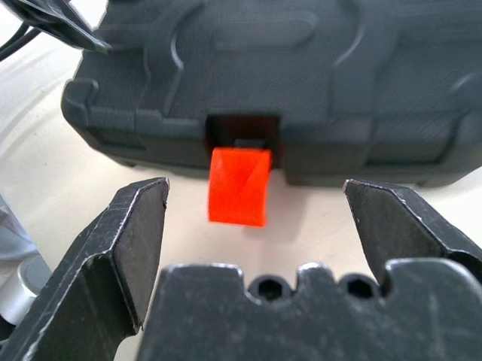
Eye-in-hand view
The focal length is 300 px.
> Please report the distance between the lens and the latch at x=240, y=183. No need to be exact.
5 in
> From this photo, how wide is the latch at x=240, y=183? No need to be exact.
1 in
